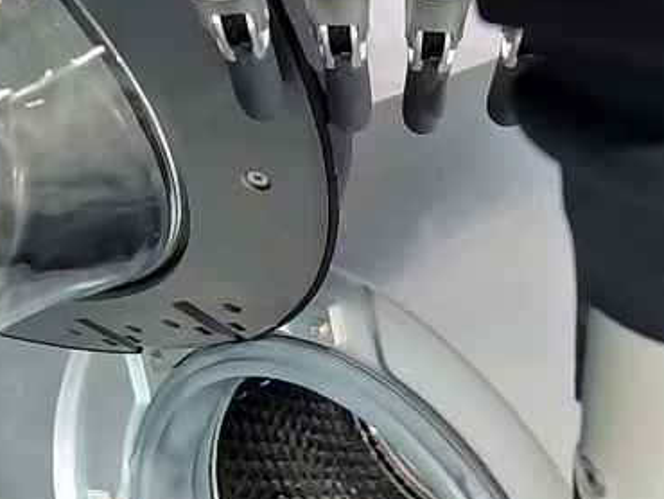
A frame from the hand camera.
**Find the distance between the spot at (284, 81) and the spot at (115, 374).
a) 39 centimeters
b) 22 centimeters
c) 70 centimeters
d) 125 centimeters**
a) 39 centimeters

**How far away does the spot at (36, 379) sit from the point where this was shot?
a) 56 centimeters
b) 115 centimeters**
a) 56 centimeters

**Find the depth of the spot at (115, 374).
a) 104 centimeters
b) 49 centimeters
c) 72 centimeters
d) 34 centimeters**
b) 49 centimeters

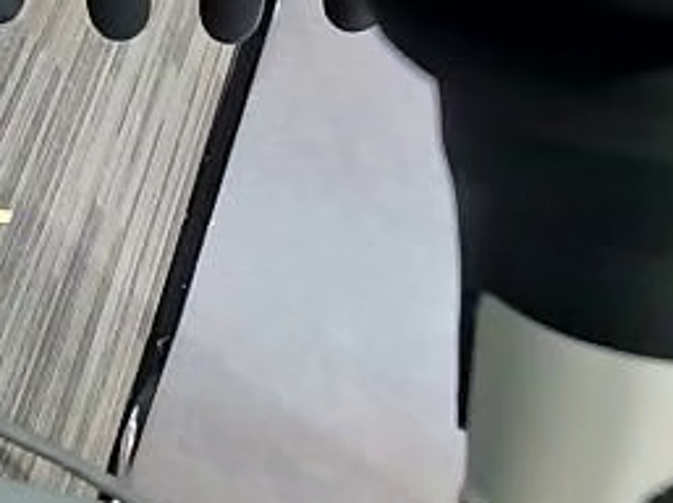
**Find the distance between the spot at (22, 45) and the spot at (493, 221).
a) 44 centimeters
b) 101 centimeters
c) 67 centimeters**
b) 101 centimeters

**How far away does the spot at (606, 210) sit from the point where this was shot?
a) 52 centimeters
b) 13 centimeters
c) 6 centimeters
d) 26 centimeters**
c) 6 centimeters

**Find the depth of the spot at (373, 381).
a) 201 centimeters
b) 113 centimeters
c) 357 centimeters**
b) 113 centimeters

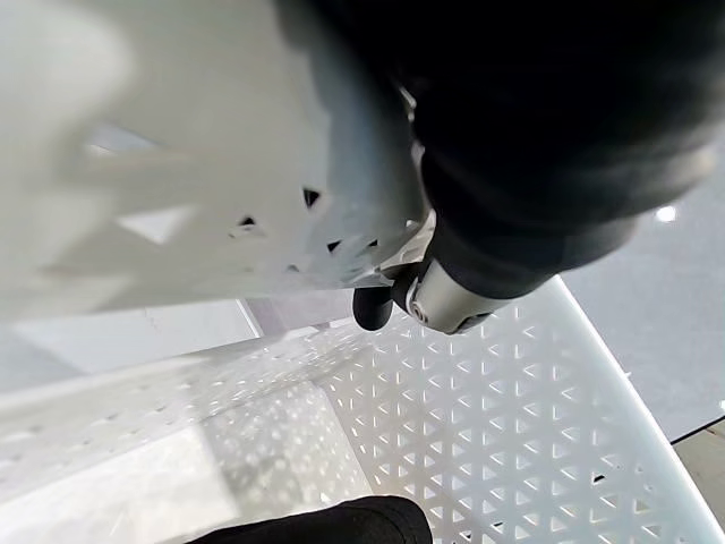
**Find the distance between the spot at (35, 491) and the spot at (412, 107).
a) 34 centimeters
b) 19 centimeters**
b) 19 centimeters

**How far away does the spot at (393, 187) sit from the point where this was shot?
a) 16 centimeters
b) 8 centimeters
c) 62 centimeters
d) 31 centimeters**
b) 8 centimeters

**Find the depth of the spot at (351, 485).
a) 13 centimeters
b) 25 centimeters
c) 89 centimeters
d) 47 centimeters**
b) 25 centimeters

